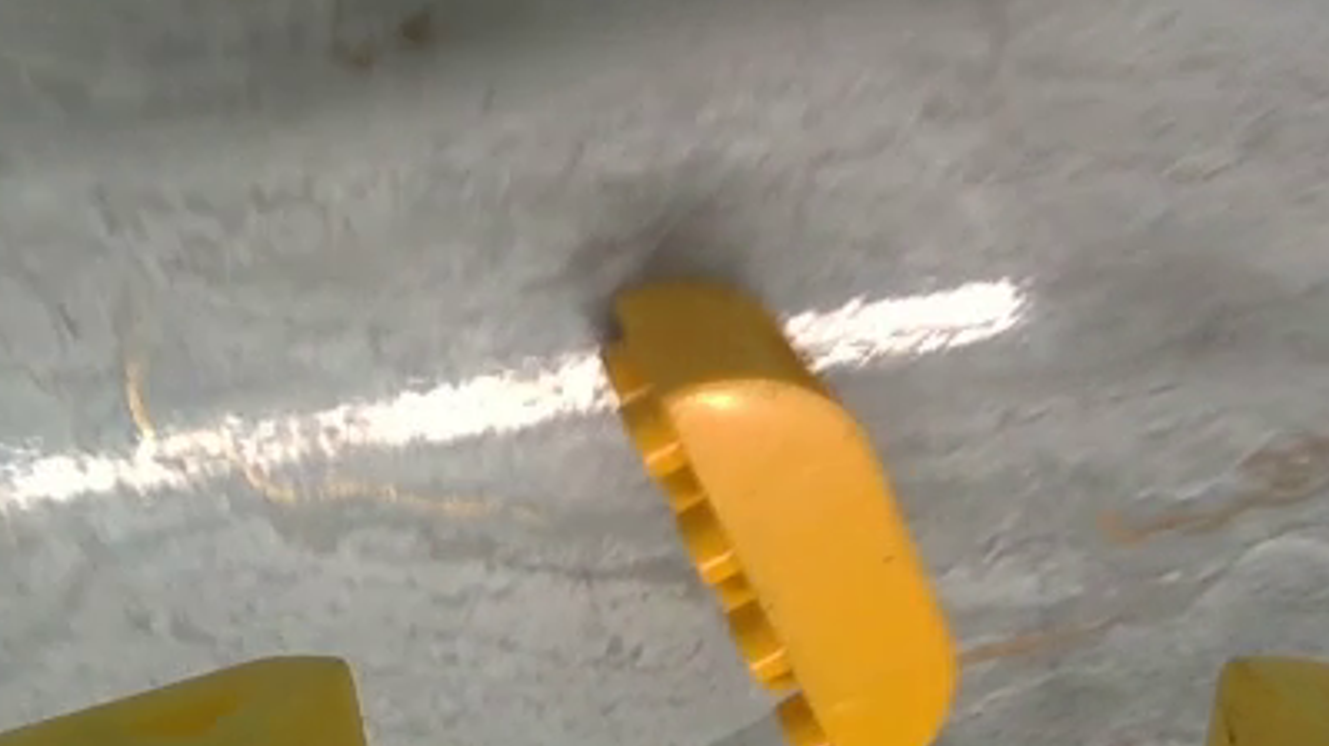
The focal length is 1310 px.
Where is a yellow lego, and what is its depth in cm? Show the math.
Pixel: (777, 521)
Endpoints: (700, 568), (883, 474)
Size in pixels = √((883 - 700)² + (568 - 474)²) = 206 px
Physical size ≈ 2.4 cm
Distance from the camera = focal length · physical size / size in pixels = 1310 · 2.4 / 206 = 15.3 cm
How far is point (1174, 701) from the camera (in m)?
0.213
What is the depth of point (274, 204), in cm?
15.2
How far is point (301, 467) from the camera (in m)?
0.162
